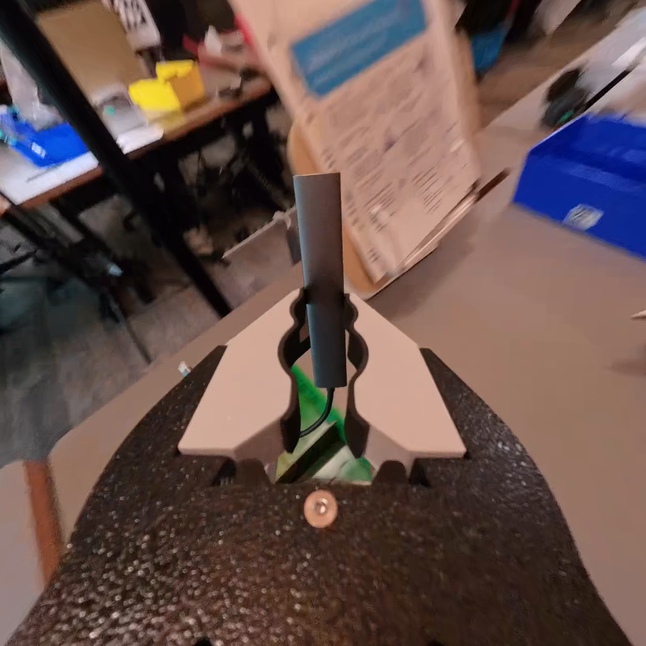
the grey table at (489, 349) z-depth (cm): 42
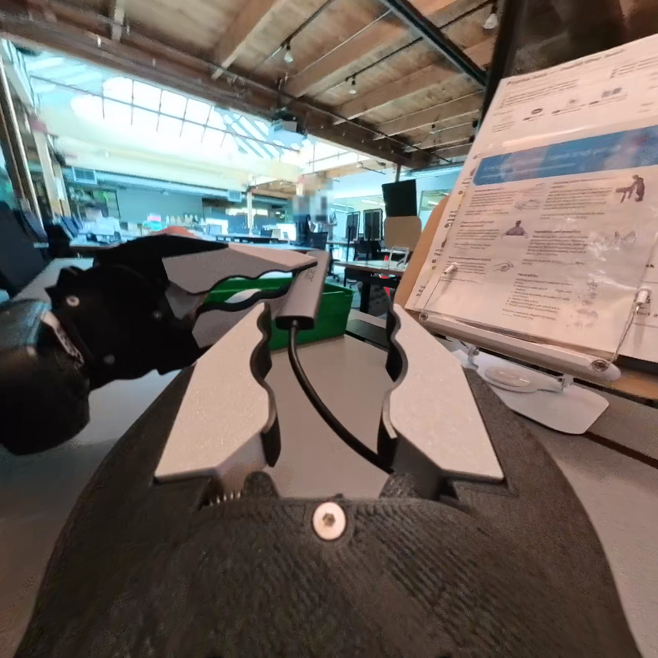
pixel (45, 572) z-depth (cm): 16
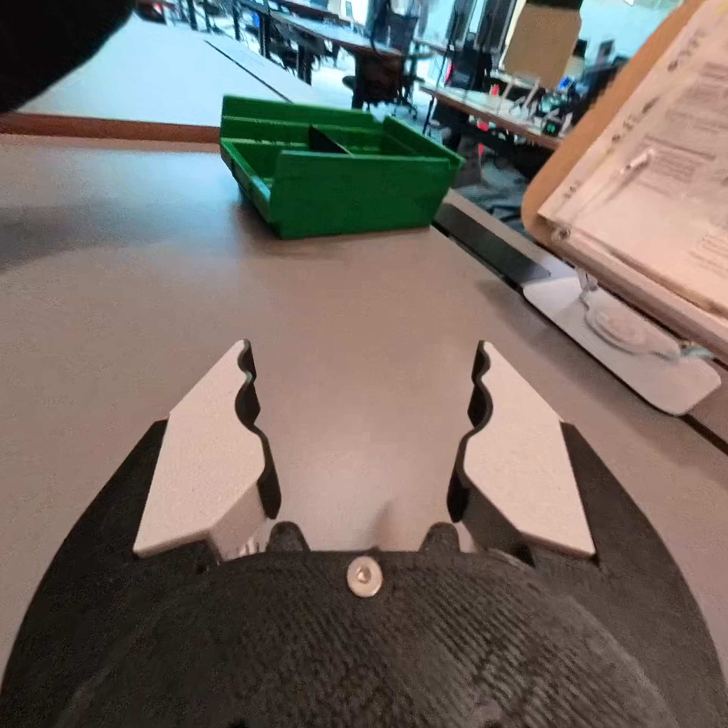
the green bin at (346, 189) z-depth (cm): 38
